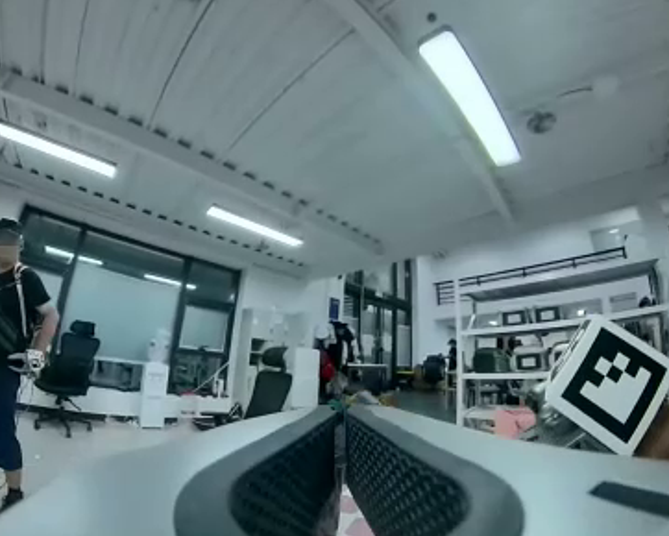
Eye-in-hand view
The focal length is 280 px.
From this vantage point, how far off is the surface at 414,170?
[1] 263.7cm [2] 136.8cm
[1]
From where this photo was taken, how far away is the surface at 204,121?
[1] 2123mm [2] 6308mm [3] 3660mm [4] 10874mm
[1]
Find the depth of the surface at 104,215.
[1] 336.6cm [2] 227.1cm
[1]
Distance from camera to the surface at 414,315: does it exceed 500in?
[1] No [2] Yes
[1]
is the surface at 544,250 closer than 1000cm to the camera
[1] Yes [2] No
[1]
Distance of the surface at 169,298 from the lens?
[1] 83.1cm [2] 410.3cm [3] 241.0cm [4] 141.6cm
[2]
